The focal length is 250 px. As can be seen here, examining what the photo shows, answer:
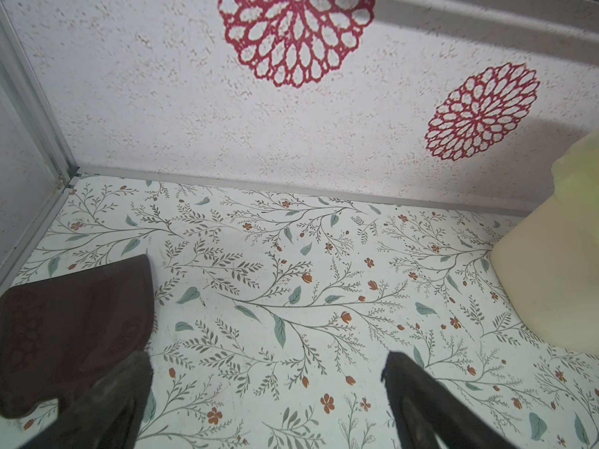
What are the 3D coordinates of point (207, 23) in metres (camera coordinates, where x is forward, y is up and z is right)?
(0.323, 0.253, -0.124)

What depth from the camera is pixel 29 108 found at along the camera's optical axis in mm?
332

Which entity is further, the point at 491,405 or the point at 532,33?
the point at 532,33

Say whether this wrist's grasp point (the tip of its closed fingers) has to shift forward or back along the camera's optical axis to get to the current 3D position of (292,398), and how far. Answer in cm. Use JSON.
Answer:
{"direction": "forward", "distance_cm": 19.7}

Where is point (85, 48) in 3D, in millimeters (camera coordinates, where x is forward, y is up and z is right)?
(314, 231, -298)

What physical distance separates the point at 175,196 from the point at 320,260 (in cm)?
27.4

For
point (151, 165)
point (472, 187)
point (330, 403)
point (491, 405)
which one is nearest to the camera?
point (330, 403)

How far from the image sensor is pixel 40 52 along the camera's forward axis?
30.8cm

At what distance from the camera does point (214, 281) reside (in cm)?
34.9

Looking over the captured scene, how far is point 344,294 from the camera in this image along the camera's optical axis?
39.2 cm

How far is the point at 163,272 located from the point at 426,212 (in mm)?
516

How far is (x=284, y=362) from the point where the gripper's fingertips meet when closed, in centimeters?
24.3

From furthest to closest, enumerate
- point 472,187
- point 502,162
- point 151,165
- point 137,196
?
point 472,187 > point 502,162 > point 151,165 > point 137,196

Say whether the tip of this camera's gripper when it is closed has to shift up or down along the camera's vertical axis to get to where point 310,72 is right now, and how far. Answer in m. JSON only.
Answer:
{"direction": "up", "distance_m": 0.269}

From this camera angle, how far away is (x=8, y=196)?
328mm

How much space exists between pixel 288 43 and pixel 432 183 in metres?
0.42

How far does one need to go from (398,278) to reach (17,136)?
64.1 centimetres

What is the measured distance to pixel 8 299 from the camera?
255 millimetres

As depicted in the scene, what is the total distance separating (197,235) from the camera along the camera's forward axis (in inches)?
15.31

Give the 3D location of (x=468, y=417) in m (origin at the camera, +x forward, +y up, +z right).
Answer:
(0.069, -0.045, 0.041)

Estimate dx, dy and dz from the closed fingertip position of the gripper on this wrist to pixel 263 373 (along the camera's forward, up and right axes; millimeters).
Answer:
(204, -115, -31)

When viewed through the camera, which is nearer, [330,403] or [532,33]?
[330,403]

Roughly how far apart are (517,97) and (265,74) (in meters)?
0.43

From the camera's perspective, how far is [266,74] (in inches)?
15.06

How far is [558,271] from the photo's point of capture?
0.39 meters

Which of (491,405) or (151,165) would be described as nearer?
(491,405)

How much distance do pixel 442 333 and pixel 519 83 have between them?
1.308ft
